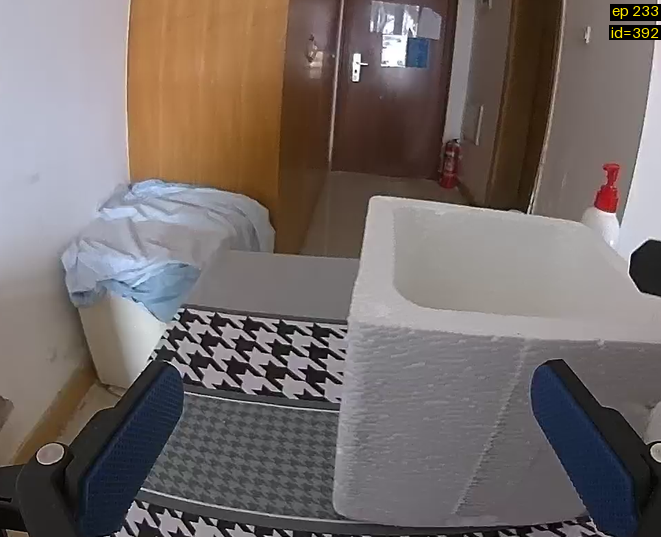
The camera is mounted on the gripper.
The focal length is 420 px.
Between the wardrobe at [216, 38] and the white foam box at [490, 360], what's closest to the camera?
white foam box
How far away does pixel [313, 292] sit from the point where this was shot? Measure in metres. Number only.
0.50
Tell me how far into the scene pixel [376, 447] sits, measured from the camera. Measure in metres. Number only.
0.20
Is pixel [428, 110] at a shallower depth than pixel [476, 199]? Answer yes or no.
No.
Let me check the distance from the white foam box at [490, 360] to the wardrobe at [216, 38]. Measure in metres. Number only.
1.40
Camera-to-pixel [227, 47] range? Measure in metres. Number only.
1.24
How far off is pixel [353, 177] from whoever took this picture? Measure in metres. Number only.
3.77
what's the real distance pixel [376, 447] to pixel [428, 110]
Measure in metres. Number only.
3.85
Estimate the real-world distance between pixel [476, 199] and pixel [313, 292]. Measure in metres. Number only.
2.93
